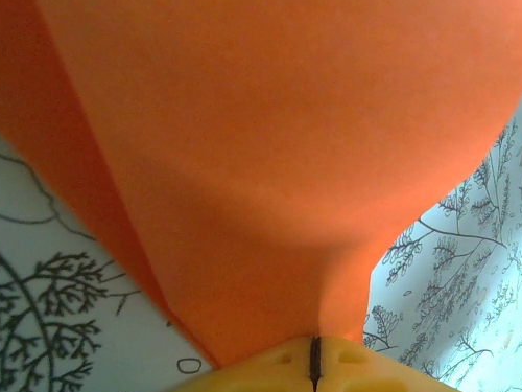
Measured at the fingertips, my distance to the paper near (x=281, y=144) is 5 centimeters.
